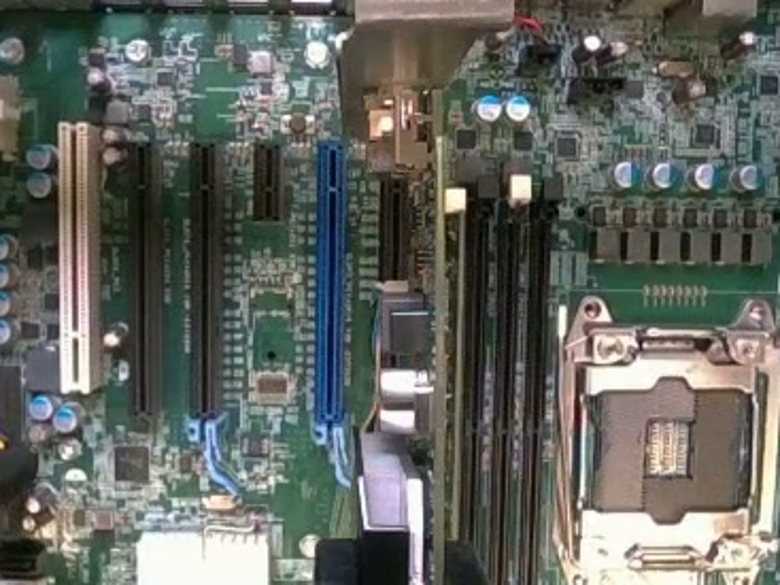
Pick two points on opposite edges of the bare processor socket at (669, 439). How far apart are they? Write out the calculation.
Real span ≈ 8.1 cm
Endpoints: (666, 567), (672, 329)
Apparent span = sqrt((672 - 666)^2 + (567 - 329)^2) = 238 px
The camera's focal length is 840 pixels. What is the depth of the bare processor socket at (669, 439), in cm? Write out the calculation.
Depth = focal length * real span / apparent span = 840 * 8.1 / 238 = 28.6 cm
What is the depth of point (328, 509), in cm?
28.5
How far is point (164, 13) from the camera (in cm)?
27.2
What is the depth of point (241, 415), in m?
0.282
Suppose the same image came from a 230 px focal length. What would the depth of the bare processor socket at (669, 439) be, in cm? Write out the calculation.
Depth = focal length * real span / apparent span = 230 * 8.1 / 238 = 7.8 cm
